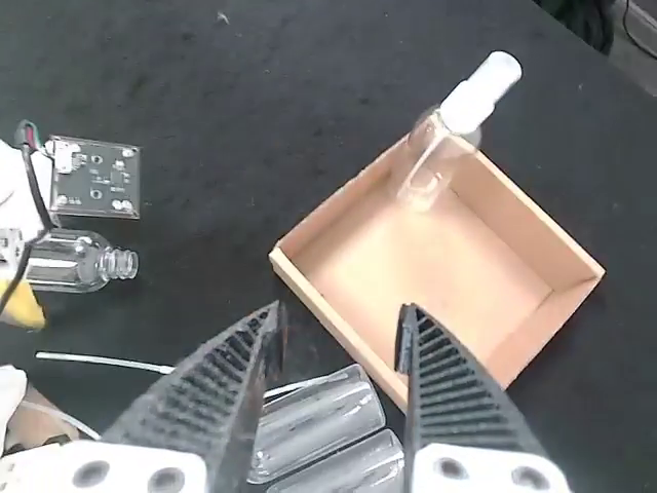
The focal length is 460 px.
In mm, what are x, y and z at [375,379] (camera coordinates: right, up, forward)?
(35, -91, 306)

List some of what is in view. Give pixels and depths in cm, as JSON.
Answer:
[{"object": "cardboard box", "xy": [432, 268], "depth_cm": 33.7}]

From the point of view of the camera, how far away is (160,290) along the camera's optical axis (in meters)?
0.329

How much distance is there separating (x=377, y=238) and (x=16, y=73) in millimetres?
308

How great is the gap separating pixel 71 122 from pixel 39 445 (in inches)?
8.99

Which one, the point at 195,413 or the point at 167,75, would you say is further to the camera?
the point at 167,75

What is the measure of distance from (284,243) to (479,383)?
21.6cm

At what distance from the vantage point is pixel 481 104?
25.6 cm

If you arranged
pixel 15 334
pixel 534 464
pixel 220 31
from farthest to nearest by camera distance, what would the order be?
pixel 220 31, pixel 15 334, pixel 534 464

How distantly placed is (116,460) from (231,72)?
34.0cm

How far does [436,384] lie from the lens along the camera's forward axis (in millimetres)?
95

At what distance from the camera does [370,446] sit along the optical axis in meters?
0.307

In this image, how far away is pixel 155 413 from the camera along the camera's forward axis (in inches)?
3.44

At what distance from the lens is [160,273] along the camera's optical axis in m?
0.331

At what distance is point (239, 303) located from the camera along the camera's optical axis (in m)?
0.328

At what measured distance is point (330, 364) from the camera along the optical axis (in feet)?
1.049

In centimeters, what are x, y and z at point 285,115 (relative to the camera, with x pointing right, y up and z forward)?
(-2.8, 9.7, 36.1)

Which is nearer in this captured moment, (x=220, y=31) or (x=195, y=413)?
(x=195, y=413)
